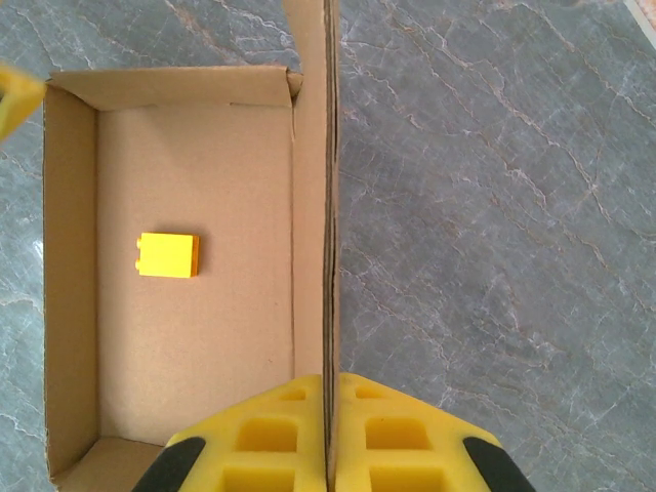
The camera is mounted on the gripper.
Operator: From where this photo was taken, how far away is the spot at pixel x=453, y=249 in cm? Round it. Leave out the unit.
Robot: 32
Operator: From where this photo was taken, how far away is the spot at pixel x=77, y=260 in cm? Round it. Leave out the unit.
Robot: 29
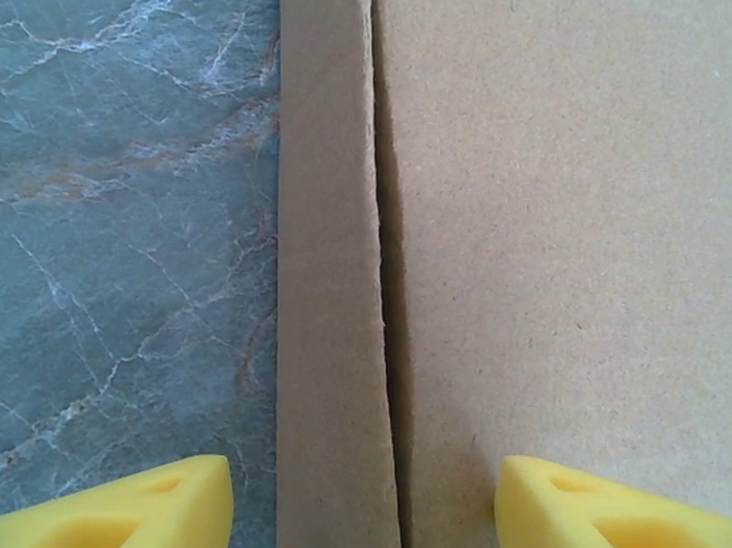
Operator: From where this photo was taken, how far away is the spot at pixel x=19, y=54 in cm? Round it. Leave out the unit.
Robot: 12
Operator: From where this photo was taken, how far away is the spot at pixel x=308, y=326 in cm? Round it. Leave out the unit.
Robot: 11
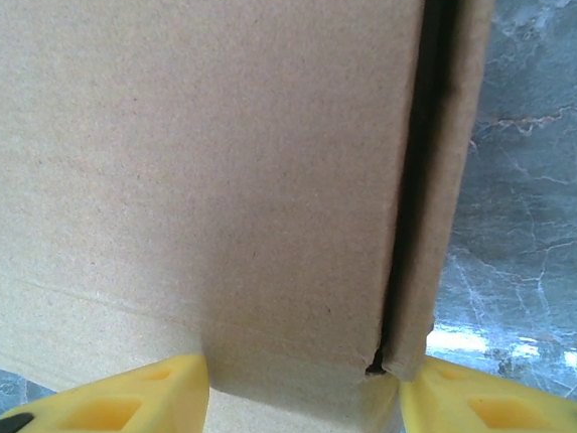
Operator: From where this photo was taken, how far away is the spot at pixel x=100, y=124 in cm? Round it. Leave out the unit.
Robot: 9
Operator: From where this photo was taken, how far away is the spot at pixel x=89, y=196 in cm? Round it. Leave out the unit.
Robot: 9
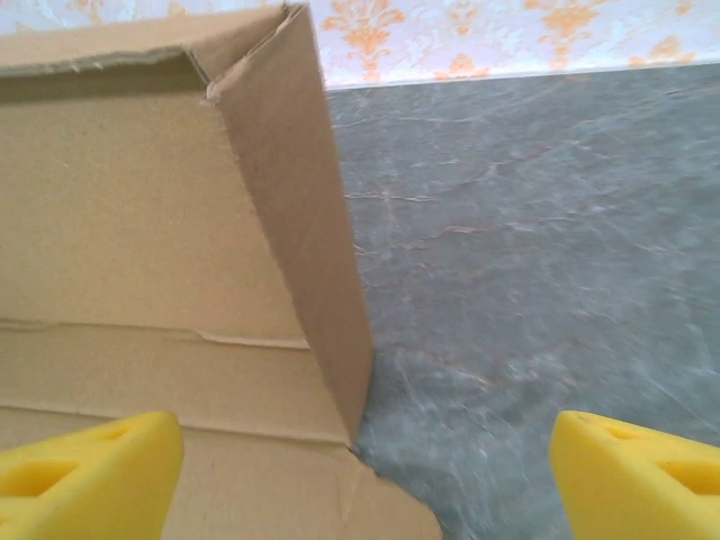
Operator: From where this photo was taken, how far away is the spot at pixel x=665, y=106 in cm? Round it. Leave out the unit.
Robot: 28
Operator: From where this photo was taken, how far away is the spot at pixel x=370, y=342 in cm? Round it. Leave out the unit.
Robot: 21
